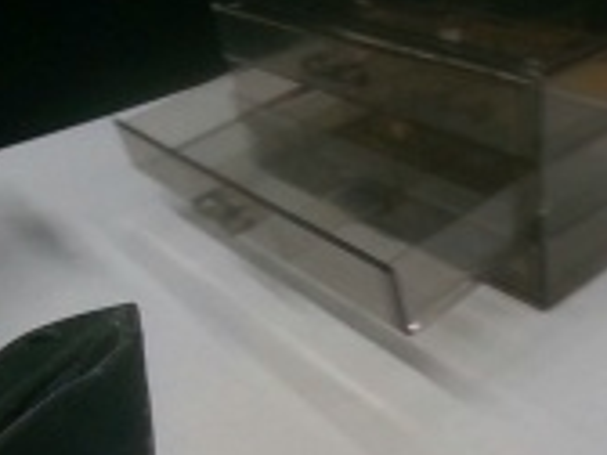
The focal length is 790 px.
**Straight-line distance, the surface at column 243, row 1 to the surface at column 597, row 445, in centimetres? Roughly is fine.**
30 centimetres

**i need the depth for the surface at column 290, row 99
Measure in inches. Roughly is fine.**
16 inches

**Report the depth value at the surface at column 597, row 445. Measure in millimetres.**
256 millimetres

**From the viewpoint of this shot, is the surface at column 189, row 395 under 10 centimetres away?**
no

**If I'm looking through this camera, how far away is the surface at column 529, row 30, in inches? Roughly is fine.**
16 inches

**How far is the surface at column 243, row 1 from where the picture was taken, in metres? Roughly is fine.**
0.44 metres

